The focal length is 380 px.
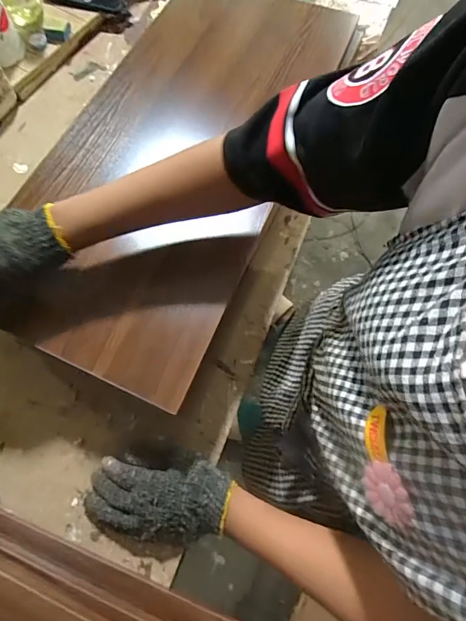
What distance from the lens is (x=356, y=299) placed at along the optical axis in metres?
0.323

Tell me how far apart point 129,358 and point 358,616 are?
302 mm

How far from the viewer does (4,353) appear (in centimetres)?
52.7

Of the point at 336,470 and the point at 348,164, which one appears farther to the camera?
the point at 336,470

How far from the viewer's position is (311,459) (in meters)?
0.492

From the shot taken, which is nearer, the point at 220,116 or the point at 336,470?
the point at 336,470

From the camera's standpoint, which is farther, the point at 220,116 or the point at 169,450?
the point at 220,116

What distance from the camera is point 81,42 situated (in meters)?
0.745

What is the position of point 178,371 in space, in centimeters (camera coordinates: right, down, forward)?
(-6.0, 6.4, 41.3)

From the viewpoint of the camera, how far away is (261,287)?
0.580 meters

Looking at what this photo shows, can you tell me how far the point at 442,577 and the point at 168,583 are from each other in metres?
0.329

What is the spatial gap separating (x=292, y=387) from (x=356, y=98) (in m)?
0.458

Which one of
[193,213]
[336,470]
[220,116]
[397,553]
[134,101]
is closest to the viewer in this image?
[397,553]

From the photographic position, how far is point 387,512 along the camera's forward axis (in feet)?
0.893

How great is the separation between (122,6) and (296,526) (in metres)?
1.050

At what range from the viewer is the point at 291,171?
0.341 meters

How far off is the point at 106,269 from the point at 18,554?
0.328 meters

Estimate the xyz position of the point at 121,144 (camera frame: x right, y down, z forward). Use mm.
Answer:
(-162, -240, 524)

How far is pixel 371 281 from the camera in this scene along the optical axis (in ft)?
1.009

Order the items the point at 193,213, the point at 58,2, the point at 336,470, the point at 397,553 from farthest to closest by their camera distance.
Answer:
the point at 58,2, the point at 193,213, the point at 336,470, the point at 397,553

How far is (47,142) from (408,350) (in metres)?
0.704

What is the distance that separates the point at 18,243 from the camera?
0.365 metres

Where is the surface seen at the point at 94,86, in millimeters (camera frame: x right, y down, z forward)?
(-285, -461, 727)
